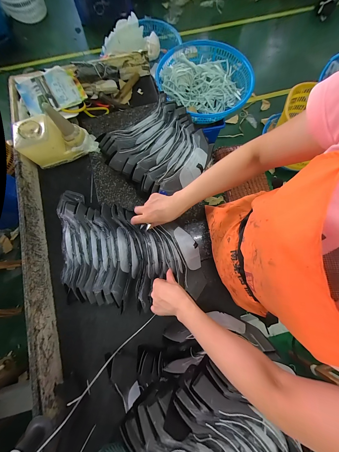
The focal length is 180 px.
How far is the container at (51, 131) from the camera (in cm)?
59.3
